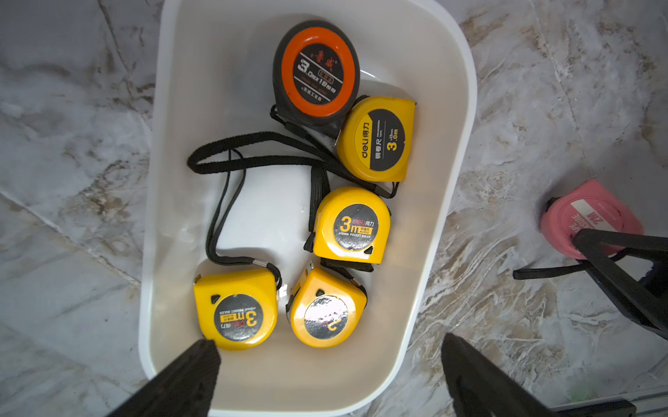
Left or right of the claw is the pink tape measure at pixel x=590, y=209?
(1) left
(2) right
(2)

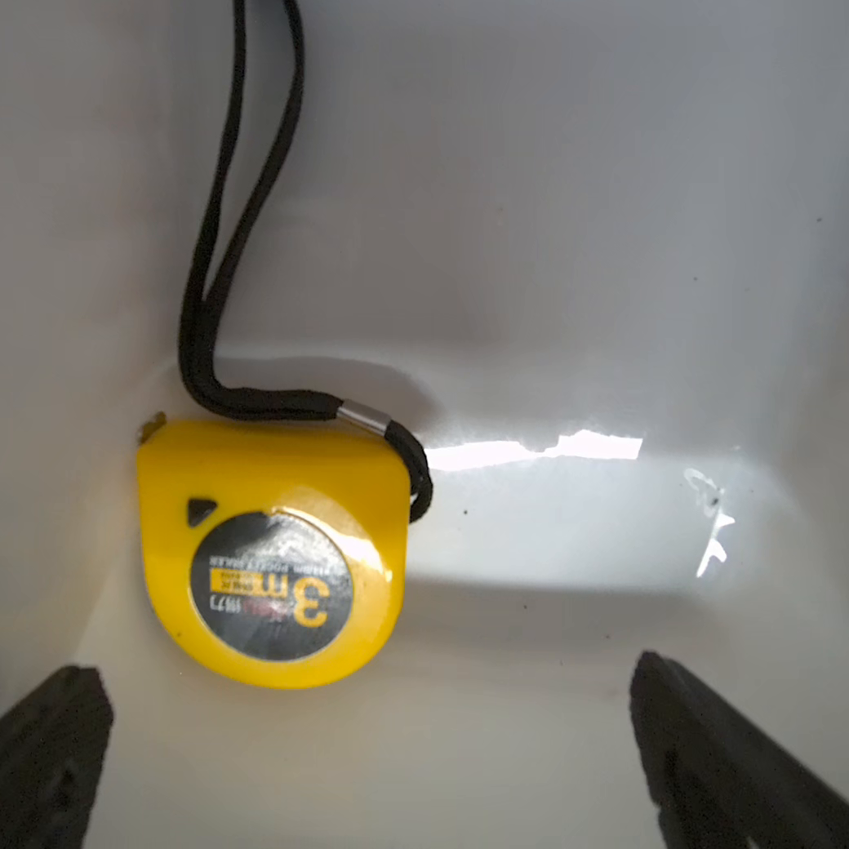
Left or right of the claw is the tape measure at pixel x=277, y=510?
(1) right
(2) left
(2)

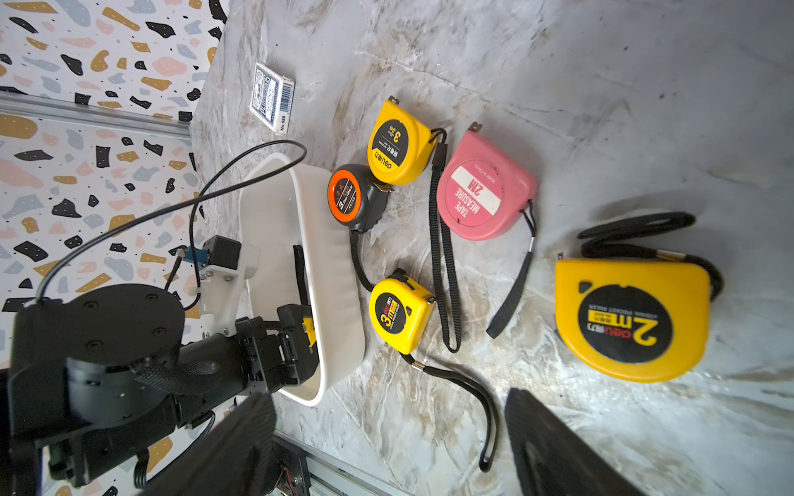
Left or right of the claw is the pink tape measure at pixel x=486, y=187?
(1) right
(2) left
(1)

